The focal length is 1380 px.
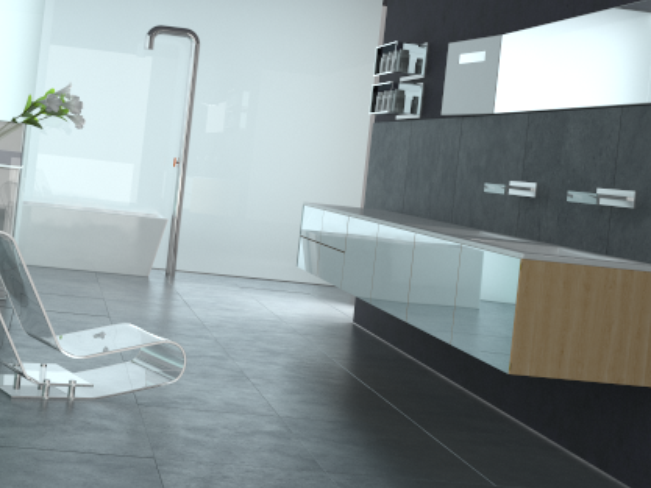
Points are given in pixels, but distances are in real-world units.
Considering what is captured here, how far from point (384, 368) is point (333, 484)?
12.9 feet

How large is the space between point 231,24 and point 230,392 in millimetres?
8816

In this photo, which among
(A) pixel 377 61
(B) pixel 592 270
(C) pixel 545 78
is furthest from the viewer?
(A) pixel 377 61

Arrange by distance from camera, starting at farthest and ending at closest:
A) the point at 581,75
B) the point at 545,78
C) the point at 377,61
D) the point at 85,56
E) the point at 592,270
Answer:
the point at 85,56
the point at 377,61
the point at 545,78
the point at 581,75
the point at 592,270

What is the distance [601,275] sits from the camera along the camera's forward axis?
6485mm

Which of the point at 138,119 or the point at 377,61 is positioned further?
the point at 138,119

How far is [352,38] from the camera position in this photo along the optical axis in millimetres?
16609

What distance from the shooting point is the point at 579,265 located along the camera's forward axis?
646 centimetres

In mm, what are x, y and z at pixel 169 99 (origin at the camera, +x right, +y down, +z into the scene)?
(-1849, -1718, 16243)

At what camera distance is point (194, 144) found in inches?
643

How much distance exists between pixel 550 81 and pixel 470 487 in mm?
2845

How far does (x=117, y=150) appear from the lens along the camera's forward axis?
637 inches

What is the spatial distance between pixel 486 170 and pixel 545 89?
1.14 meters

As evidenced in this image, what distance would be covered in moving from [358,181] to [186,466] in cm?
1082

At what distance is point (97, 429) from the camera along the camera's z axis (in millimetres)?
6688

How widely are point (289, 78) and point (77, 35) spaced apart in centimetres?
258

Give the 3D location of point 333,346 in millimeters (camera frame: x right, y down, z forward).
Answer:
(56, 802, 10948)

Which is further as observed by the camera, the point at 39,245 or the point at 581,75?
the point at 39,245

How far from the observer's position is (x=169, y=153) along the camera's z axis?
16.3 m

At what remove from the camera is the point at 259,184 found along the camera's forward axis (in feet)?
54.2

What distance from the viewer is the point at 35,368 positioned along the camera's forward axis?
770 cm

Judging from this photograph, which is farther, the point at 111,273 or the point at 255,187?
the point at 255,187

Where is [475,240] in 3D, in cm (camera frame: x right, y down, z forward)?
(77, -2, 724)
